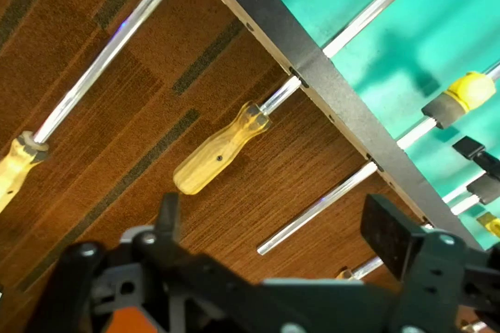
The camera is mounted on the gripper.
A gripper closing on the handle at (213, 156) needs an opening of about 0.034 m.
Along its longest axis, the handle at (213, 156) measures 0.114 m.
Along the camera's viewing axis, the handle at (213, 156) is 0.346 m out.
